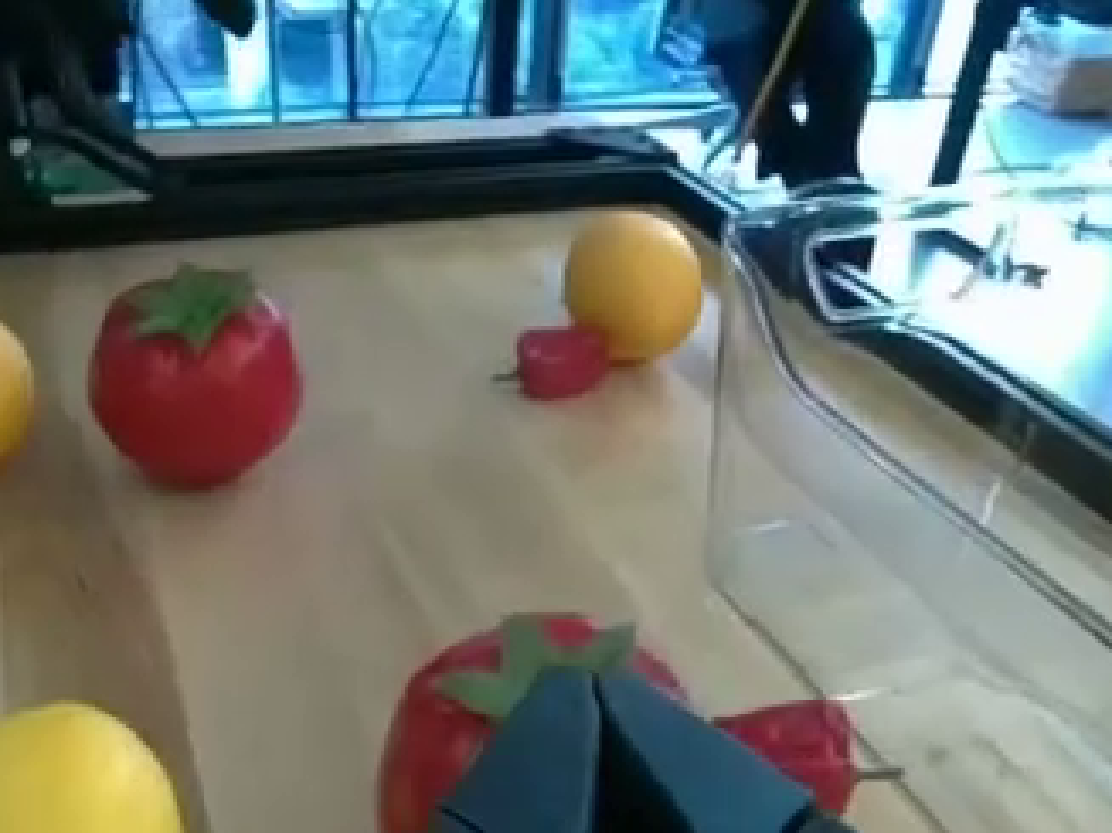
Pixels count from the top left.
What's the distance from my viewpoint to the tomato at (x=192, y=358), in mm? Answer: 337
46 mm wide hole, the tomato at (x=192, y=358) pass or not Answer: no
